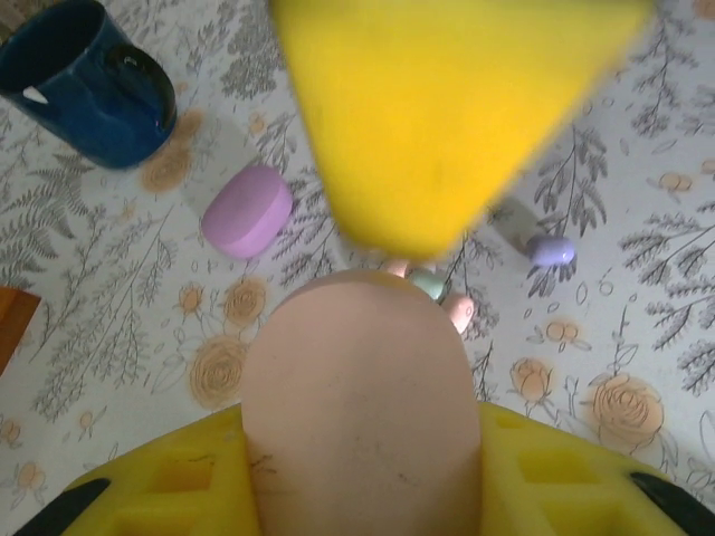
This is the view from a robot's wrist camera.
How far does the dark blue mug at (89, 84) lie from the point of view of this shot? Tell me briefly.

It's about 0.275 meters away.

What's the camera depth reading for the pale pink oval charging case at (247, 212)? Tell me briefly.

About 0.254 meters from the camera.

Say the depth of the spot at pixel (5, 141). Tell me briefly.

Approximately 0.408 meters.

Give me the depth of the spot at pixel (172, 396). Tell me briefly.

The spot at pixel (172, 396) sits about 0.244 meters away.

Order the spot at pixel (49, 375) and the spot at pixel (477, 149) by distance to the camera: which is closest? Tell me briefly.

The spot at pixel (477, 149) sits closer.

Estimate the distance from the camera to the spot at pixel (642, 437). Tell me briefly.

The camera is 0.177 meters from the spot at pixel (642, 437).

